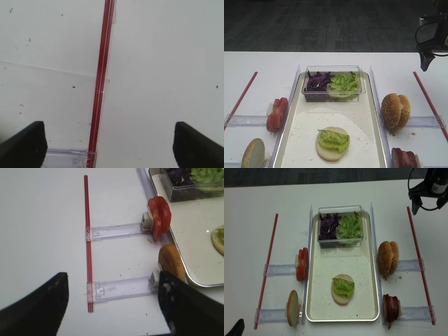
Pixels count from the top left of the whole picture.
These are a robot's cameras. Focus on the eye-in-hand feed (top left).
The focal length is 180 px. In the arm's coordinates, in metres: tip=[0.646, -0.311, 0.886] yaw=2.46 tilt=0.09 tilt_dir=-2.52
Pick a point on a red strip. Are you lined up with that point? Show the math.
Red strip: pixel (102, 75)
Spot straight below the gripper: (107, 84)
Offset right in the picture ≈ -0.007 m
Offset up in the picture ≈ 0.011 m
Picture right, in the arm's axes = (cos(yaw), sin(yaw)) = (cos(2.46), sin(2.46)) = (-0.777, 0.630)
Picture up, in the arm's axes = (-sin(yaw), cos(yaw)) = (-0.630, -0.777)
Move = offset right × picture right + offset up × picture up = -0.007 × (-0.777, 0.630) + 0.011 × (-0.630, -0.777) = (-0.001, -0.013) m
New position = tip + move = (0.646, -0.311) + (-0.001, -0.013) = (0.645, -0.324) m
Length of the move = √((-0.001)² + (-0.013)²) = 0.013 m
Lined up (within 0.02 m)? 0.013 < 0.02, so yes
